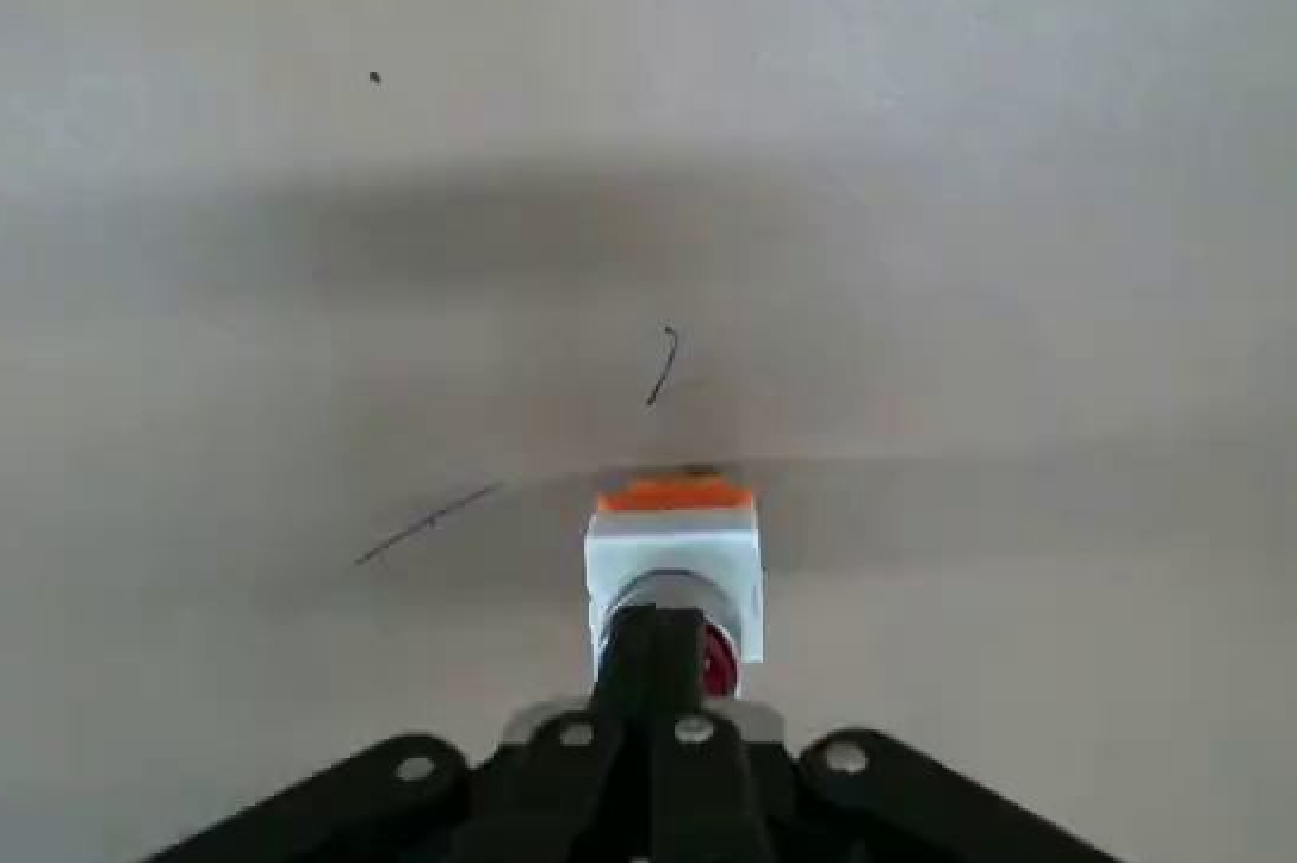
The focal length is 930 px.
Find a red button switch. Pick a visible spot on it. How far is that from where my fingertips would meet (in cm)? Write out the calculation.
Where the fingertips would meet: at (665, 647), depth ≈ 15.6 cm
Red button switch: at (671, 570), depth ≈ 19.3 cm
Ahead = object depth - fingertip depth = 19.3 - 15.6 = 3.7 cm
Right of the fingertips ≈ -0.1 cm
Down from the fingertips ≈ -0.3 cm
Straight-line distance = √(ahead² + right² + down²) = √(3.7² + (-0.1)² + (-0.3)²) = 3.7 cm
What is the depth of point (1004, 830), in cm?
8.9
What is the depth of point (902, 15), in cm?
21.5
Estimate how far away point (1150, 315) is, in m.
0.230
